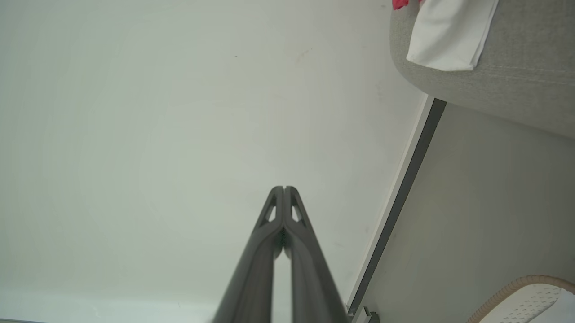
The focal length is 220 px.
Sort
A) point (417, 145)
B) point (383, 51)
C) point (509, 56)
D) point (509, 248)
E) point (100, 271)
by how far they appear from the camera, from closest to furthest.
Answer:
point (509, 56) → point (509, 248) → point (383, 51) → point (417, 145) → point (100, 271)

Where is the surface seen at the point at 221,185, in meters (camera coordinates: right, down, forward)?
(-0.209, 0.016, 0.694)

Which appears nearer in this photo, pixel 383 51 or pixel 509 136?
pixel 509 136

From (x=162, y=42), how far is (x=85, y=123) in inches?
12.78

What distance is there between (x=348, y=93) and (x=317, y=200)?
1.130 feet

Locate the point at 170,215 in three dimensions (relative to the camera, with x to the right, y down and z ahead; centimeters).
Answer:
(-39.8, 12.0, 74.1)

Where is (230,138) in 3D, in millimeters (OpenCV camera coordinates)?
(-162, -118, 625)

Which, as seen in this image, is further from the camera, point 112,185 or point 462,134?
point 112,185

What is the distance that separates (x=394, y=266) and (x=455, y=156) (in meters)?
0.46

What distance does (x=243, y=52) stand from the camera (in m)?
0.53

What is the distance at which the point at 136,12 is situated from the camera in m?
0.48

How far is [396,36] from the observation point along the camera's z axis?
0.30m

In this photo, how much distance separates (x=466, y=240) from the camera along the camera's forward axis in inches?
21.01

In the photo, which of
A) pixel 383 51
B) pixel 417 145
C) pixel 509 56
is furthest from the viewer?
pixel 417 145

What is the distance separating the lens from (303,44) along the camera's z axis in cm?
52.2

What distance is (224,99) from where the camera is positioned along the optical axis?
0.57m

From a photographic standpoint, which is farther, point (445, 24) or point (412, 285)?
point (412, 285)

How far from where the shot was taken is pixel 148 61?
20.66 inches

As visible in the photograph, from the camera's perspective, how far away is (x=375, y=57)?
0.54 m

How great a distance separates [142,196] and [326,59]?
27.25 inches

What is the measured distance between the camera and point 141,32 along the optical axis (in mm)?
495

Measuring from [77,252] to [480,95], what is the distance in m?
1.22

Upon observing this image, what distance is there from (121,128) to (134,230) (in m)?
0.38
